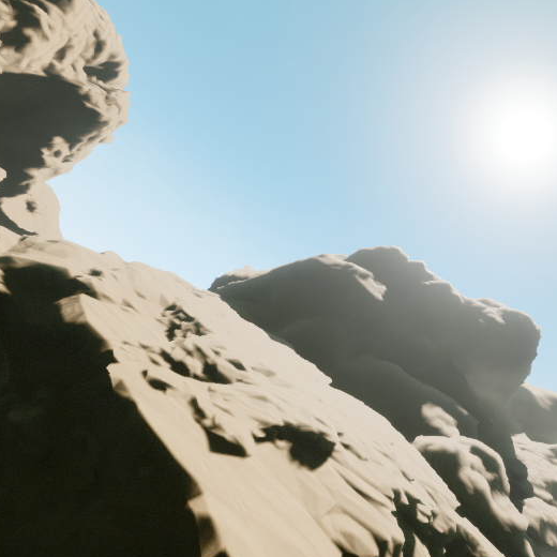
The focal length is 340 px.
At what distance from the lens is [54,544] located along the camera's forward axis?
8.14m

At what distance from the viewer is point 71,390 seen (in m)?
11.8

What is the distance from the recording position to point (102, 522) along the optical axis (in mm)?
8074

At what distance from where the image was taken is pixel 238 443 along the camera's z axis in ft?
36.8

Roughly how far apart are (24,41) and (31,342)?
4792cm

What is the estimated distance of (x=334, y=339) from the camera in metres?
42.6

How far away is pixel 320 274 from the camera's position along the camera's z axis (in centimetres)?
5209

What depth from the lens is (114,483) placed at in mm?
8857

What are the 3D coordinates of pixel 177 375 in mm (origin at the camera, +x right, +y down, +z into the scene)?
(-4017, 3874, 13636)

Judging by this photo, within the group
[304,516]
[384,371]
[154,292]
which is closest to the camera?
[304,516]

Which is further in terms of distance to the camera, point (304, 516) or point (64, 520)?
point (304, 516)

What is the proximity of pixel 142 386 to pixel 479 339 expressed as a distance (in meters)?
52.9

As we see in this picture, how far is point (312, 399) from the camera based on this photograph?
1713 cm

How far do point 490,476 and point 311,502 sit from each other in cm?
2369

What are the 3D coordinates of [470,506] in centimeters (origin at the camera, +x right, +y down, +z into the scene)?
(1371, 1623, 2433)

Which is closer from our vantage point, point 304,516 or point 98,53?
point 304,516

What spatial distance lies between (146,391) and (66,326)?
4416 mm

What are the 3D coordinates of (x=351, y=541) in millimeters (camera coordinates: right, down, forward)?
(2214, 7910, 10262)

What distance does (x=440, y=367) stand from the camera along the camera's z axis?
48.6 m

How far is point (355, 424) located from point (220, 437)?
831cm

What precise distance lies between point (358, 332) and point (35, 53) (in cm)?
5570

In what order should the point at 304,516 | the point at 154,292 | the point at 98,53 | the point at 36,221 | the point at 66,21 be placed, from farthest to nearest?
1. the point at 36,221
2. the point at 98,53
3. the point at 66,21
4. the point at 154,292
5. the point at 304,516

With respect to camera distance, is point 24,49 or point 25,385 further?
point 24,49
